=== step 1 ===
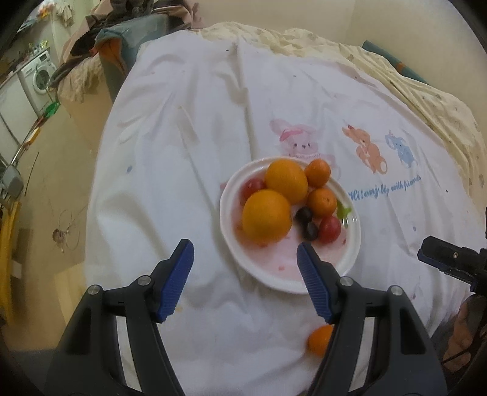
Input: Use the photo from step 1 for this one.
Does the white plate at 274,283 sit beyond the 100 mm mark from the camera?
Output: Yes
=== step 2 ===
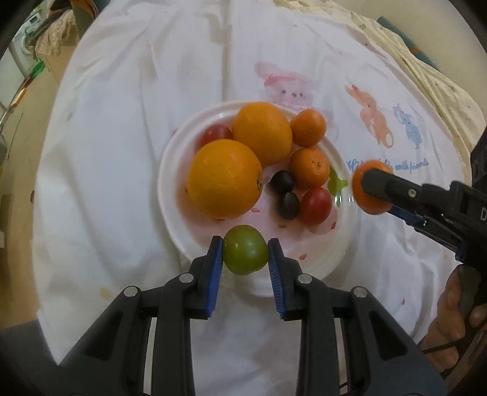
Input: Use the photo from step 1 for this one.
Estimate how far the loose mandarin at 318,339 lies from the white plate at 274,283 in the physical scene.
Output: roughly 90 mm
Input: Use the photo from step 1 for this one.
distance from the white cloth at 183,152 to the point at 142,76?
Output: About 222 mm, straight-line.
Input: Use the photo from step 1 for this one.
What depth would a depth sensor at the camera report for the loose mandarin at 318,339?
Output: It's roughly 150 mm from the lens.
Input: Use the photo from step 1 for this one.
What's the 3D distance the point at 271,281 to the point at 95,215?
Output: Just about 240 mm.
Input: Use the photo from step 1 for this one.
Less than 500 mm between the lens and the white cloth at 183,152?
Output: Yes
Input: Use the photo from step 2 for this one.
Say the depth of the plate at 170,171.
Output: 149 mm, roughly.
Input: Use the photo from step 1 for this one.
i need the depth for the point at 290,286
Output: Approximately 180 mm.
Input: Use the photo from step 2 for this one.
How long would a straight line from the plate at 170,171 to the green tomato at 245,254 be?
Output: ~94 mm
